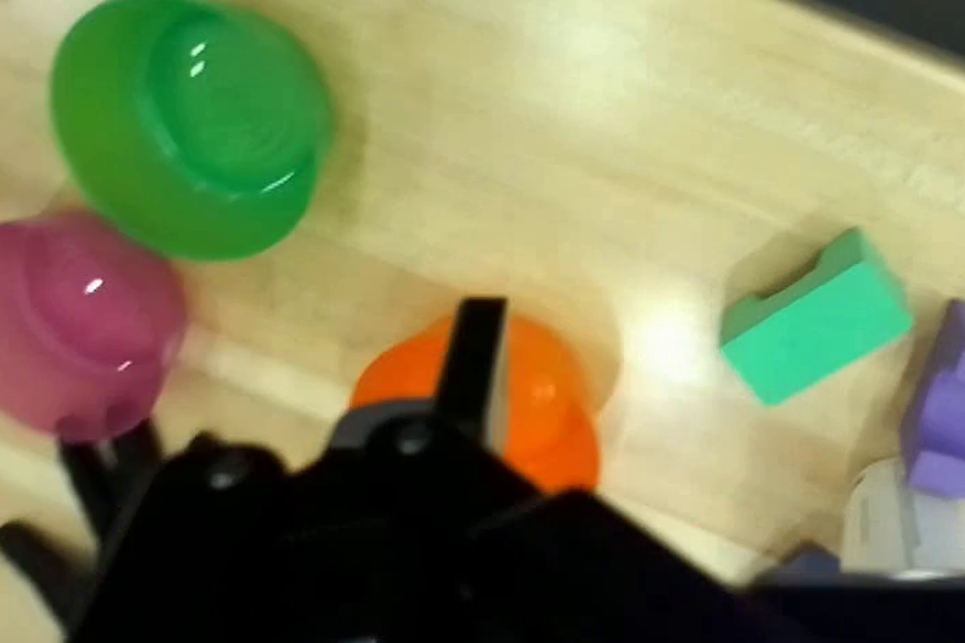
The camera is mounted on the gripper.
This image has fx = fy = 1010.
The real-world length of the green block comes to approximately 8 cm.
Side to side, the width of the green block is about 4 cm.
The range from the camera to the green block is 42 cm.
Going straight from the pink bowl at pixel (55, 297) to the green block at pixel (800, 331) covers 38 cm.
